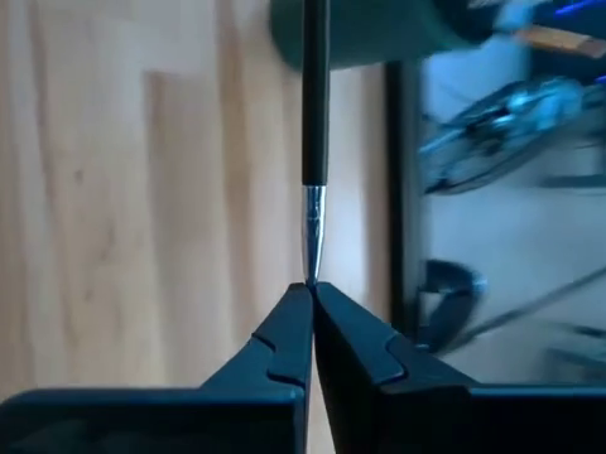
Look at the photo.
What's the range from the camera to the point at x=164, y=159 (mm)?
206 mm.
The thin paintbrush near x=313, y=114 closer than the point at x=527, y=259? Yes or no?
Yes.
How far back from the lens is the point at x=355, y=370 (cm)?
6.8 cm.
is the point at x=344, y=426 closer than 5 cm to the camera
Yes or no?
No.
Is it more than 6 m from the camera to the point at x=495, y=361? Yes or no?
No.
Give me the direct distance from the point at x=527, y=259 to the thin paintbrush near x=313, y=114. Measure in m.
2.811 m.
